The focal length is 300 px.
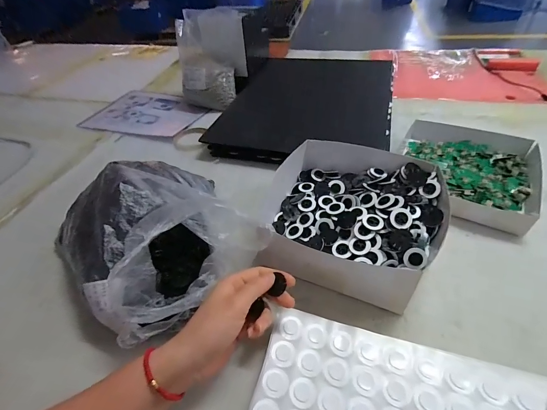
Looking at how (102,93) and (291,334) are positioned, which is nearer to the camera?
(291,334)

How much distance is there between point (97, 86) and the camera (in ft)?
3.581

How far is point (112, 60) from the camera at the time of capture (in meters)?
1.124

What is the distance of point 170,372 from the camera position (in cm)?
27.1

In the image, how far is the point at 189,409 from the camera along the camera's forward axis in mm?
310

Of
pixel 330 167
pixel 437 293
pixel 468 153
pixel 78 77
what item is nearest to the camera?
pixel 437 293

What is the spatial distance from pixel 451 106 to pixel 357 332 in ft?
2.004

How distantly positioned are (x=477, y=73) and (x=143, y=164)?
86.3 cm

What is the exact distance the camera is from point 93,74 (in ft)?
3.555

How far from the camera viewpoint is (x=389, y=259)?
0.369 m

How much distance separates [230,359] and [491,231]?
16.59 inches

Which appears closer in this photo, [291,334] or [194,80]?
[291,334]

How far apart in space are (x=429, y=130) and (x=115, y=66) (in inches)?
44.29

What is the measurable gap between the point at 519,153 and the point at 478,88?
294 mm

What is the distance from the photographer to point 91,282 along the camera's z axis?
0.336m

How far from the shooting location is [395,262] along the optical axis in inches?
14.42

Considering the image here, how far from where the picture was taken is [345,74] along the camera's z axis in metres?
0.745

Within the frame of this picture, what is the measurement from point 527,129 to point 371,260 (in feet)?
1.622

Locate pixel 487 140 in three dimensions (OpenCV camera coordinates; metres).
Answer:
(0.407, -0.123, 0.565)

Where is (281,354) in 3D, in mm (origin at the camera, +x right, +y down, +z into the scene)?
(9, 162, 322)

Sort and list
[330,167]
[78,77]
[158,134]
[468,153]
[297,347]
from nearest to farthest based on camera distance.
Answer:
[297,347] → [330,167] → [468,153] → [158,134] → [78,77]

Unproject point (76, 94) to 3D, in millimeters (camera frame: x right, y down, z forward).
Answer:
(-682, -385, 1032)

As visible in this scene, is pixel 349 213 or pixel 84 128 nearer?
pixel 349 213
